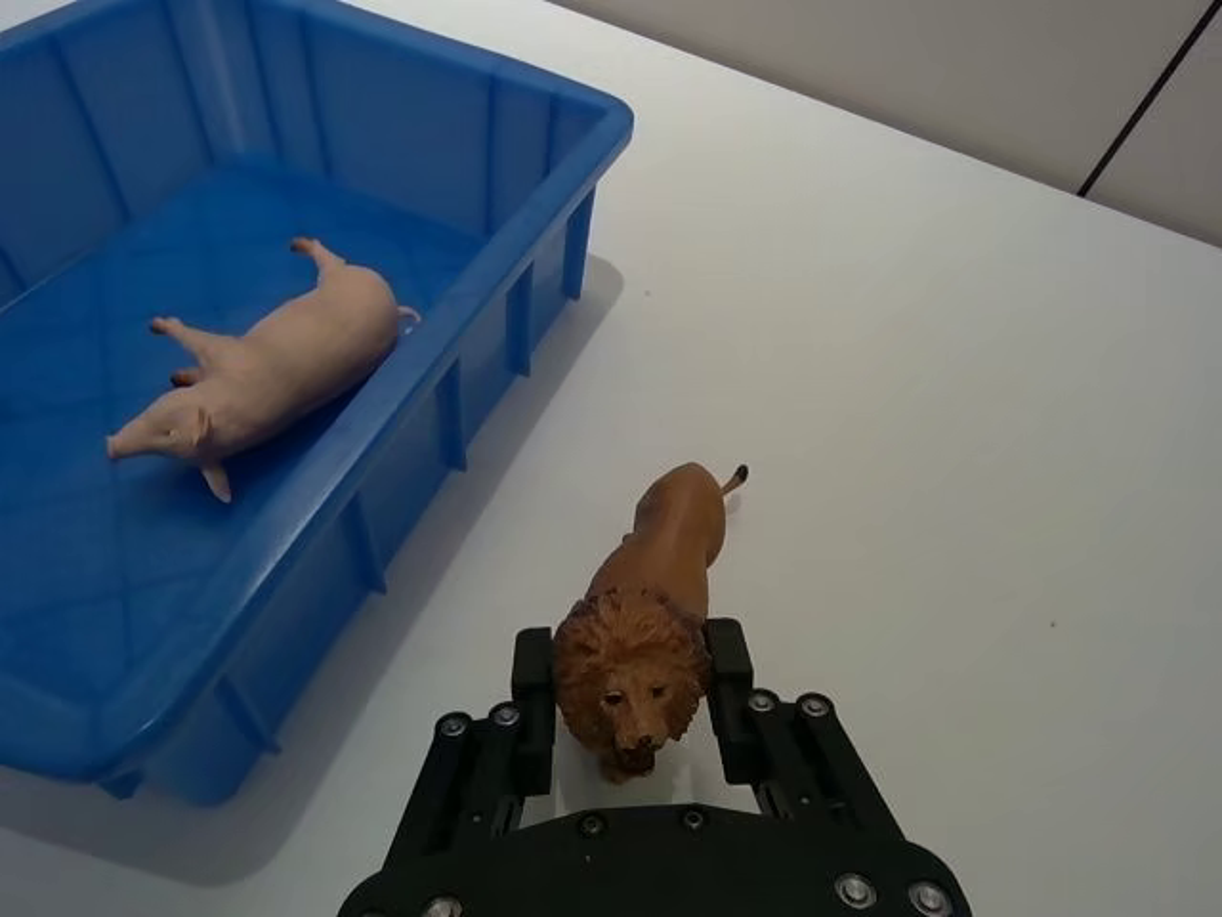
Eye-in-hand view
### How wide do my fingers need to spread to hold the reddish-brown lion doll at pixel (659,554) (inches)? Use a full sentence.
Edge to edge, the reddish-brown lion doll at pixel (659,554) spans 1.1 inches.

### Longest side of the reddish-brown lion doll at pixel (659,554) — how long (inches)? Use a full sentence.
Physically, the reddish-brown lion doll at pixel (659,554) is about 3.0 inches in length.

### Please tell me the depth of the reddish-brown lion doll at pixel (659,554) as seen from the camera. [inches] Use a full sentence.
From where the picture was taken, the reddish-brown lion doll at pixel (659,554) is about 6.6 inches away.

### Looking at this photo, what's the depth of the blue box (inches)? Use a full sentence.
The blue box lies at roughly 9.2 inches from the camera.

### how far the blue box at pixel (596,140) from the reddish-brown lion doll at pixel (659,554)
[inches] Use a full sentence.
The actual distance between the blue box and the reddish-brown lion doll at pixel (659,554) is close to 5.4 inches.

